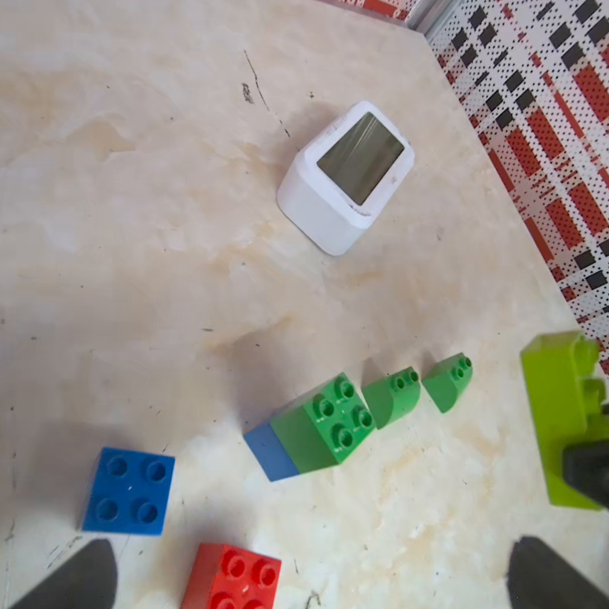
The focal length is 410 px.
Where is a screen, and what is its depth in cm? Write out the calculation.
Location: (342, 177)
Opposite edges: (341, 136), (383, 177)
Size in the image = sqrt((383 - 341)**2 + (177 - 136)**2) = 59 px
Physical size ~ 4.6 cm
Distance = focal length * physical size / size in the image = 410 * 4.6 / 59 = 32.0 cm
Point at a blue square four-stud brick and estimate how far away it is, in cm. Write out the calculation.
Location: (132, 490)
Opposite edges: (91, 487), (168, 501)
Size in the image = sqrt((168 - 91)**2 + (501 - 487)**2) = 78 px
Physical size ~ 3.2 cm
Distance = focal length * physical size / size in the image = 410 * 3.2 / 78 = 16.8 cm
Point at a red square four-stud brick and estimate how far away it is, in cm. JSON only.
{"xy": [231, 590], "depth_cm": 18.2}
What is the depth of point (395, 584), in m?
0.27
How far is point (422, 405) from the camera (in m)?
0.34
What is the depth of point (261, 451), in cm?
24.1
